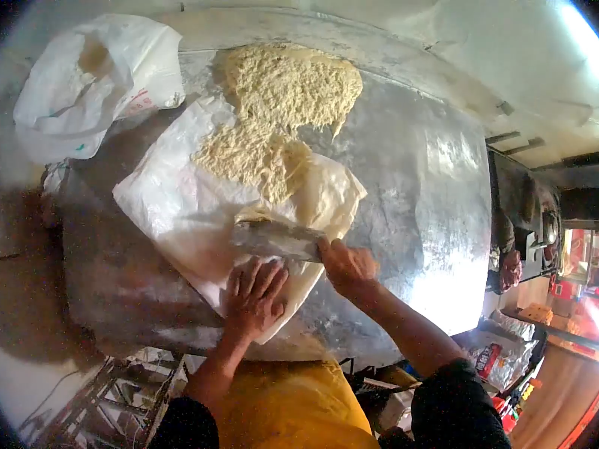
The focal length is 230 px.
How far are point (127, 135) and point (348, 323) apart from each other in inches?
55.97

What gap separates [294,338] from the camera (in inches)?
18.87

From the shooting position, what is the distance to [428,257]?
55.4 centimetres

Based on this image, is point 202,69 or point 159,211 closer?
point 159,211

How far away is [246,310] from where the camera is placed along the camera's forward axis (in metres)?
0.446

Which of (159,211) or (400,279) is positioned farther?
(400,279)

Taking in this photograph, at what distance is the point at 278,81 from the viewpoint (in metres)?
0.452

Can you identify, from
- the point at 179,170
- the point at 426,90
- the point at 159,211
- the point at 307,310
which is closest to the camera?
the point at 159,211

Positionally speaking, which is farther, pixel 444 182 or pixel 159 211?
pixel 444 182

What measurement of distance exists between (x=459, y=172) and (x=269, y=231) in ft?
2.006

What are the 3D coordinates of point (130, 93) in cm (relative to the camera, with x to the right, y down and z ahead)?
(-35.1, -27.5, 32.3)

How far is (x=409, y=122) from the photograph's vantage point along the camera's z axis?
54.8 cm

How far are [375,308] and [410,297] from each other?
25.3 cm

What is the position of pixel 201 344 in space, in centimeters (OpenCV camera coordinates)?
(-22.7, 27.7, 44.5)

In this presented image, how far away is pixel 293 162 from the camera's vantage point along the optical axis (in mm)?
485

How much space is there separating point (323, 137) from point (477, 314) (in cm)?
79.3

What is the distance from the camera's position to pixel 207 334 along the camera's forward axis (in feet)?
1.463

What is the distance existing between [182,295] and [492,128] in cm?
119.9

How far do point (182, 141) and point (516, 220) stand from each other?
1427 millimetres

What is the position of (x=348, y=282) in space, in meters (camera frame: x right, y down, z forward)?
(0.084, 0.098, 0.378)

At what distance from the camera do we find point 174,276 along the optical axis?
1.457 feet

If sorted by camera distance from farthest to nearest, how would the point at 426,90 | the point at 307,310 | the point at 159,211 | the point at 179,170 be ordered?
the point at 426,90 → the point at 307,310 → the point at 179,170 → the point at 159,211

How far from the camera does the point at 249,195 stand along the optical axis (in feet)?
1.547
